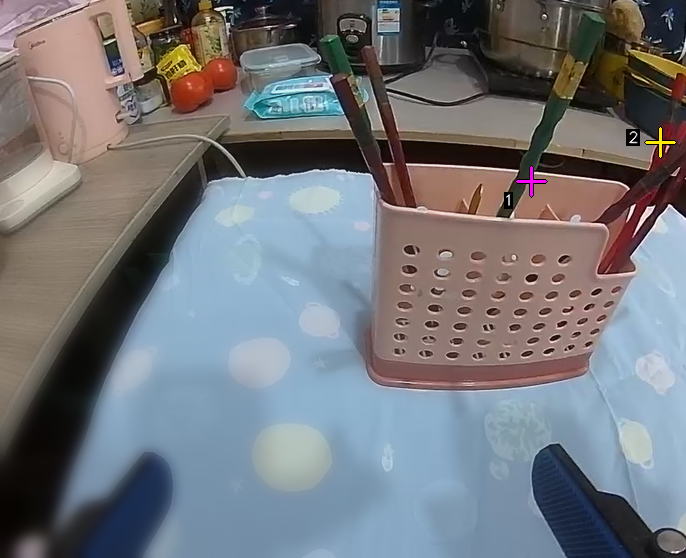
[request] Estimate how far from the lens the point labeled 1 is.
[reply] Approx. 11 inches.
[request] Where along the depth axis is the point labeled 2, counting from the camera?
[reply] Approx. 9 inches.
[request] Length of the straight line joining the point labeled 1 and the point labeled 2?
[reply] Approx. 4 inches.
